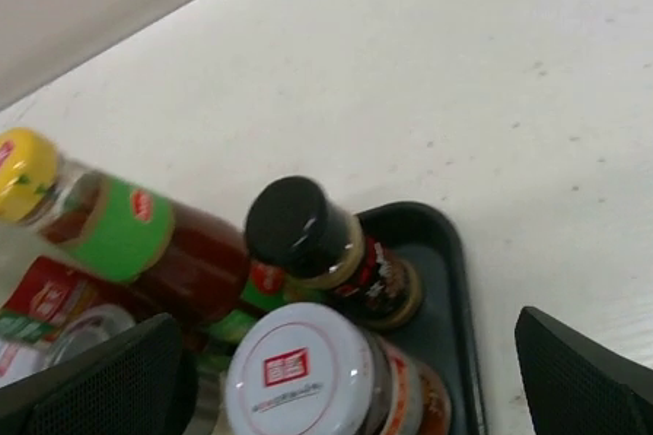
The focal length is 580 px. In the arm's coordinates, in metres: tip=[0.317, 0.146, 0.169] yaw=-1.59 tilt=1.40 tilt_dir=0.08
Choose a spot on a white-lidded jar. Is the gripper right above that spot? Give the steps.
White-lidded jar: at (322, 393)
Where the gripper would land: (519, 426)
Error right in the picture ≈ -0.042 m
Error up in the picture ≈ -0.001 m
Picture right, in the arm's axes = (cos(yaw), sin(yaw)) = (cos(-1.59), sin(-1.59)) = (-0.019, -1.000)
Picture up, in the arm's axes = (-sin(yaw), cos(yaw)) = (1.000, -0.019)
Move = error right × picture right + error up × picture up = -0.042 × (-0.019, -1.000) + (-0.001) × (1.000, -0.019) = (0.000, 0.042) m
Target = tip + move = (0.317, 0.146) + (0.000, 0.042) = (0.317, 0.188) m
Length of the move = √(0.000² + 0.042²) = 0.042 m
Lined up (within 0.02 m)? 0.042 ≥ 0.02, so no
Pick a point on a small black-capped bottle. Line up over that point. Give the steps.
Small black-capped bottle: at (299, 232)
Where the gripper would land: (519, 426)
Error right in the picture ≈ -0.047 m
Error up in the picture ≈ 0.062 m
Picture right, in the arm's axes = (cos(yaw), sin(yaw)) = (cos(-1.59), sin(-1.59)) = (-0.019, -1.000)
Picture up, in the arm's axes = (-sin(yaw), cos(yaw)) = (1.000, -0.019)
Move = error right × picture right + error up × picture up = -0.047 × (-0.019, -1.000) + 0.062 × (1.000, -0.019) = (0.063, 0.046) m
Target = tip + move = (0.317, 0.146) + (0.063, 0.046) = (0.380, 0.192) m
Length of the move = √(0.063² + 0.046²) = 0.078 m
Lined up to begin with (within 0.02 m)? 0.078 ≥ 0.02, so no
